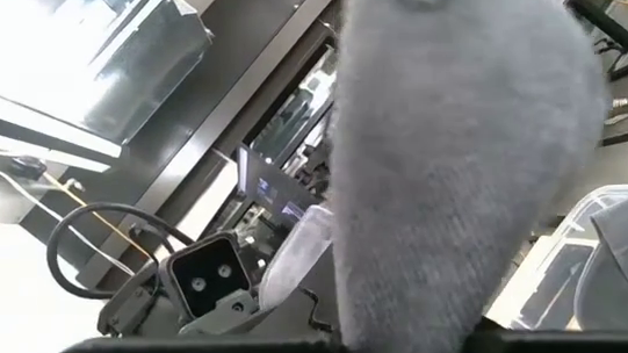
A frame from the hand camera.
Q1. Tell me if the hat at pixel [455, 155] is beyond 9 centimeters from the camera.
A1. No

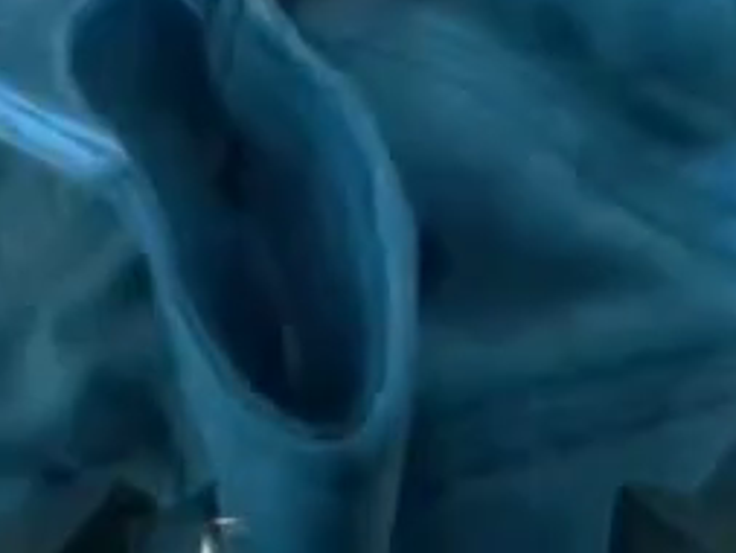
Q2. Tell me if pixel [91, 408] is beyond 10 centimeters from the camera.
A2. Yes

